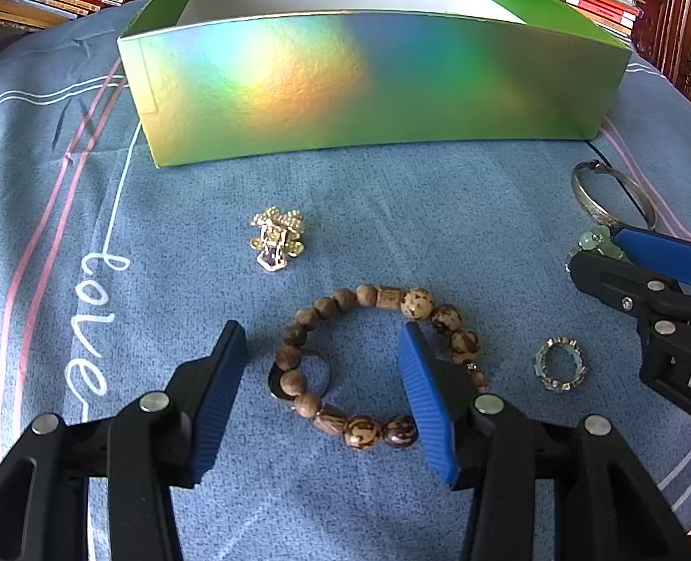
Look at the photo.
Measured from the camera, the spot at (28, 190) is 159 mm away.
Ranking the spot at (366, 485) and the spot at (10, 216) by depth, the farther comes out as the spot at (10, 216).
In the depth comparison of the spot at (513, 373) and the spot at (266, 519), the closer one is the spot at (266, 519).
